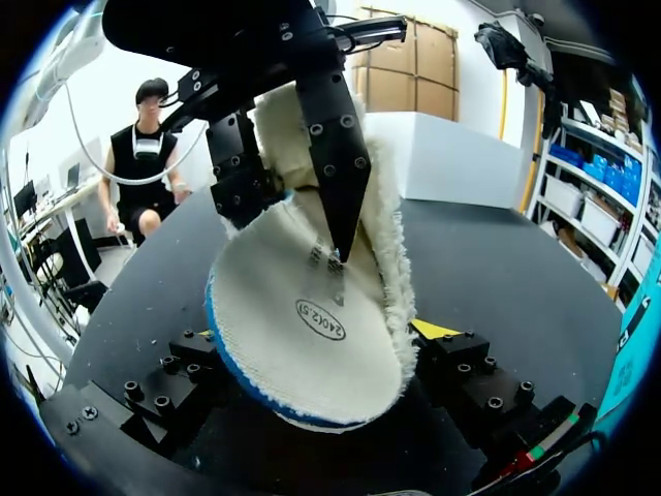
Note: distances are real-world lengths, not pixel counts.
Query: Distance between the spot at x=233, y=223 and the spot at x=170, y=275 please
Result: 115 mm
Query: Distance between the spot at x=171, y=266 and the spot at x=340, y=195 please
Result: 176 mm
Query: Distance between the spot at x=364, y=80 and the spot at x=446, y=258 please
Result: 1374 mm
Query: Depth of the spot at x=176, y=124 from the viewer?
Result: 89 mm
